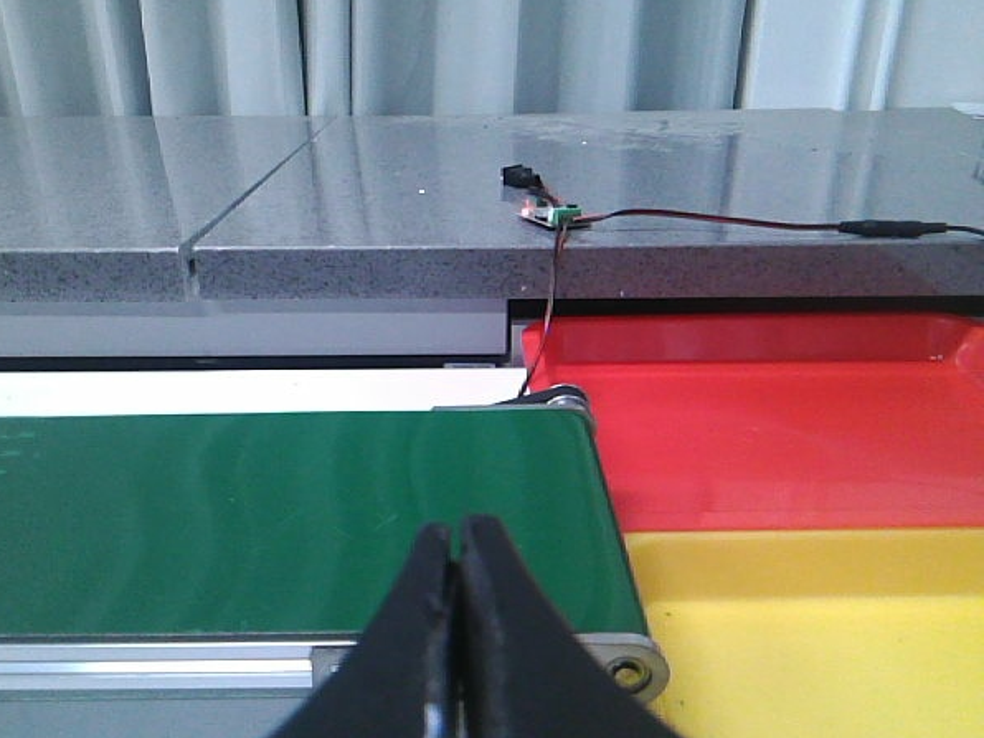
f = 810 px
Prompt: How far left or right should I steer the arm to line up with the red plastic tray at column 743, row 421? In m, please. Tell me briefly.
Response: Probably 0.182 m right.

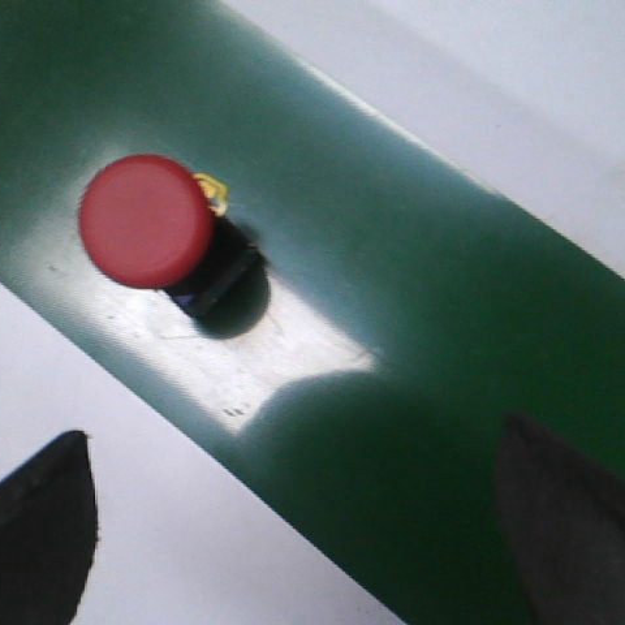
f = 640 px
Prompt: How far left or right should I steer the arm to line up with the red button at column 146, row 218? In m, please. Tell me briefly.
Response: Probably 0.040 m left.

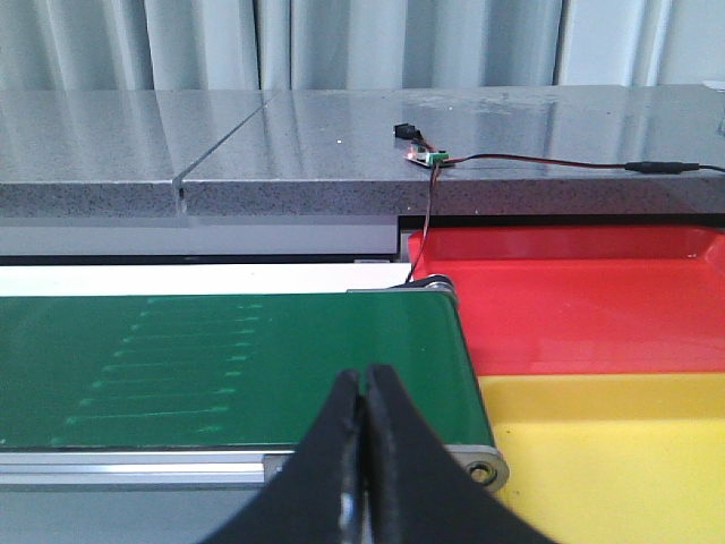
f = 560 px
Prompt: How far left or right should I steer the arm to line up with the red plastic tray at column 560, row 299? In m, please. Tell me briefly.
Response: Probably 0.182 m right.

